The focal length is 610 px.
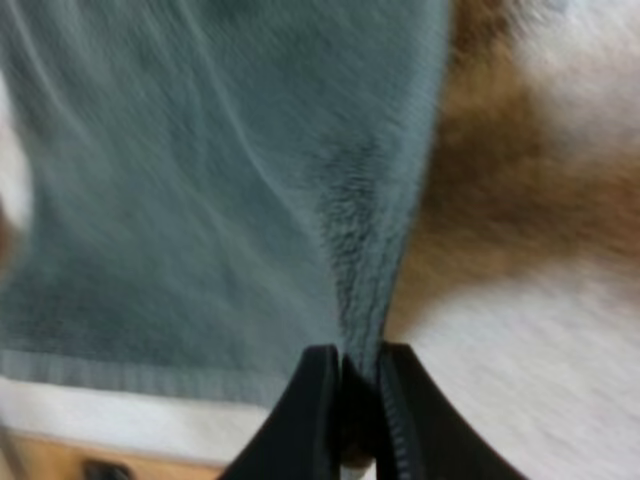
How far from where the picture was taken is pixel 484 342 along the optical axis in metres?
0.199

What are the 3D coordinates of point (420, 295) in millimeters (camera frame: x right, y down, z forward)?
(32, 16, 209)

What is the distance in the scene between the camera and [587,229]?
16.8 cm

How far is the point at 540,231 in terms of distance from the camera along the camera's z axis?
176 mm

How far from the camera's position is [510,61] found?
166 mm

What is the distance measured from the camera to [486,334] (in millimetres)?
197

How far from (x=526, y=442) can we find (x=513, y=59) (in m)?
0.120

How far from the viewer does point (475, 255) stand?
7.53 inches

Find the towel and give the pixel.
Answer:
(251, 191)

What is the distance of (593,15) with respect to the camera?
150mm

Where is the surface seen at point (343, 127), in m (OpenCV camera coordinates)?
(0.004, -0.030, 0.148)

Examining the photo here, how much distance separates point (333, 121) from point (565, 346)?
97mm

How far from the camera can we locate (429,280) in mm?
205

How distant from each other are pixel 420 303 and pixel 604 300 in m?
0.060

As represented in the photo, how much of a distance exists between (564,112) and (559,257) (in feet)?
0.134
